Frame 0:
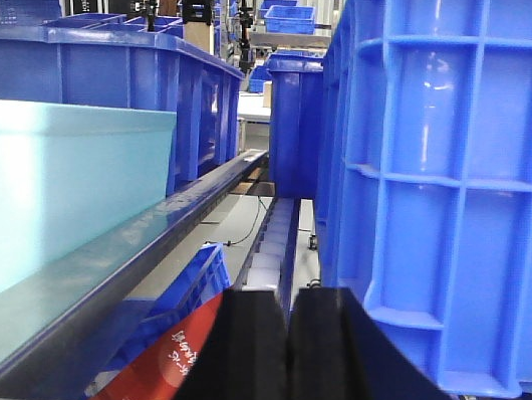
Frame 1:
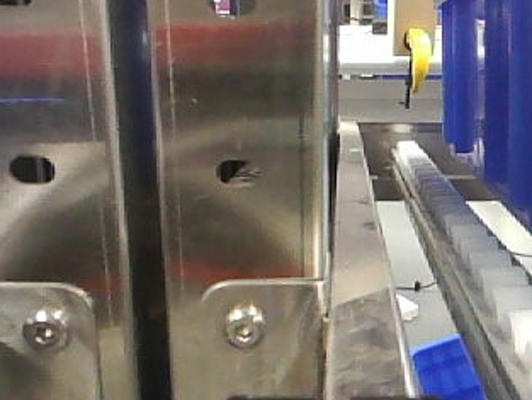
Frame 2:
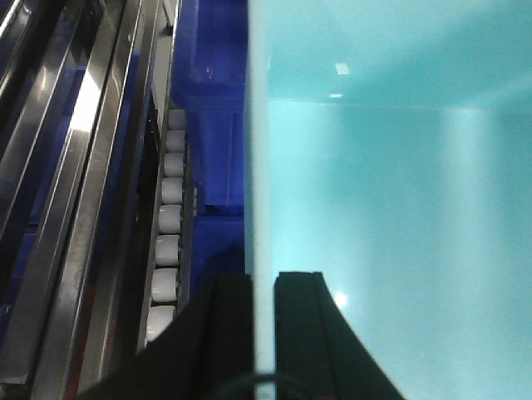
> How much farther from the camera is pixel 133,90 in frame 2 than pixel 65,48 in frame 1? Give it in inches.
12.1
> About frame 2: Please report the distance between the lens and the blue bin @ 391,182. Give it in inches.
8.6
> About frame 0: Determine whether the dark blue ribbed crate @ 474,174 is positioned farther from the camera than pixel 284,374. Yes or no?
yes
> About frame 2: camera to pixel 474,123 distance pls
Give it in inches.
9.2
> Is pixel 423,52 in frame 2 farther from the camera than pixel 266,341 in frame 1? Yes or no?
no
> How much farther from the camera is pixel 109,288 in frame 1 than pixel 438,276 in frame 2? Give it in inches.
1.3
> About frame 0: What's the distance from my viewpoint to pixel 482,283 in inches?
7.9
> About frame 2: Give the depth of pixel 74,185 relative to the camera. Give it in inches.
16.6
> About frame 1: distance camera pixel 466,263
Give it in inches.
20.1
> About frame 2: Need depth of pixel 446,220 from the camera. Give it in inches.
8.4
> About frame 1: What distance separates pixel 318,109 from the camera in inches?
9.9
